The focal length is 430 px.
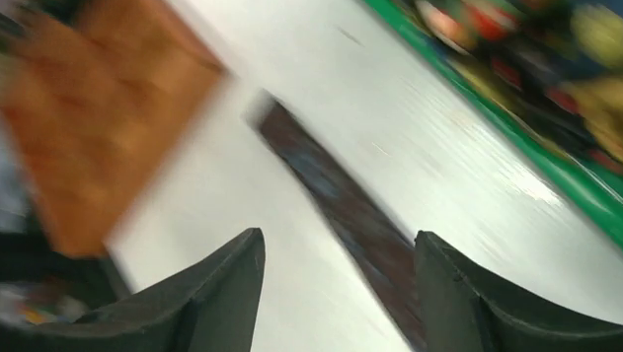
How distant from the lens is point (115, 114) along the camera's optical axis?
0.468 metres

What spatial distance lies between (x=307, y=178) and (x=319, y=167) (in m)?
0.015

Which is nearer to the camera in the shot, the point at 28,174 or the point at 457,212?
the point at 457,212

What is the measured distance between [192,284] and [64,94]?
0.502 meters

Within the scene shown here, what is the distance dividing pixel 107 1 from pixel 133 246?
0.267 meters

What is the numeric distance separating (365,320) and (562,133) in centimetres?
19.0

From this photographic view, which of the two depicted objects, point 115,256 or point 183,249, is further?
point 115,256

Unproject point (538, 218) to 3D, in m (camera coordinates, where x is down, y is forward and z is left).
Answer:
(0.028, 0.269, -0.150)

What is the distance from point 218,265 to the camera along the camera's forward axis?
10.7 centimetres

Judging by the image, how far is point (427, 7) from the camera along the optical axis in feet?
0.733

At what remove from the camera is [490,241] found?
282 mm

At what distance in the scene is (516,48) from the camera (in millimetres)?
221

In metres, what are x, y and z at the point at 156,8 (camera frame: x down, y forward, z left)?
(-0.152, 0.403, 0.139)

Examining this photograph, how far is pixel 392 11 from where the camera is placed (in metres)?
0.273

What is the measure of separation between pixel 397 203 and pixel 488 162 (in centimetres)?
7.2

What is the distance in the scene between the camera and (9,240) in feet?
1.642

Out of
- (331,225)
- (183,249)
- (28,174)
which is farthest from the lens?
(28,174)

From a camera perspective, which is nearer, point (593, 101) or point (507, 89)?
point (593, 101)

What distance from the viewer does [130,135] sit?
45.2 centimetres

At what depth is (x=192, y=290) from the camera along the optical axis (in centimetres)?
9.1

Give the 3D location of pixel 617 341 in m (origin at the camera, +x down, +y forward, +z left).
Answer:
(0.016, 0.039, -0.030)

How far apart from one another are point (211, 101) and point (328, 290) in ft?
0.705

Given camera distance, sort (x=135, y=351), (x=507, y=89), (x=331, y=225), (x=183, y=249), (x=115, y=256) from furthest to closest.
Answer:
1. (x=115, y=256)
2. (x=183, y=249)
3. (x=331, y=225)
4. (x=507, y=89)
5. (x=135, y=351)
